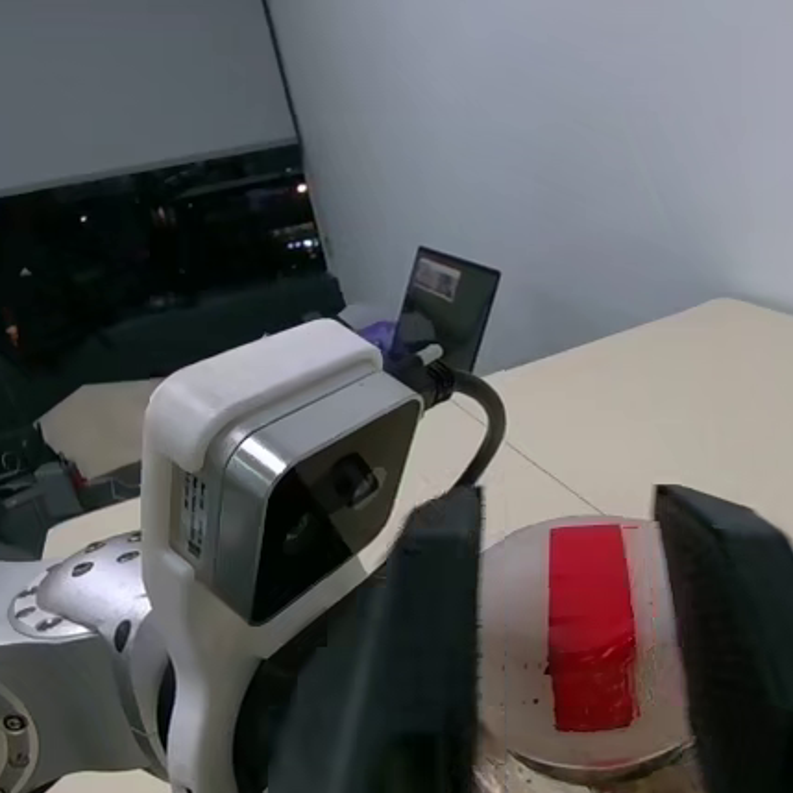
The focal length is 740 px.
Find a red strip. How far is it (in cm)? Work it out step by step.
Position in the image: (592, 623)
Opposite edges: (589, 527), (593, 731)
Size in pixels = sqrt((593 - 589)**2 + (731 - 527)**2) = 204 px
Physical size ~ 3.3 cm
Distance = focal length * physical size / size in pixels = 740 * 3.3 / 204 = 12.0 cm
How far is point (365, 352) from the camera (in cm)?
14.4
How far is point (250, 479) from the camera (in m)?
0.121
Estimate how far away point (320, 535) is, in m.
0.138
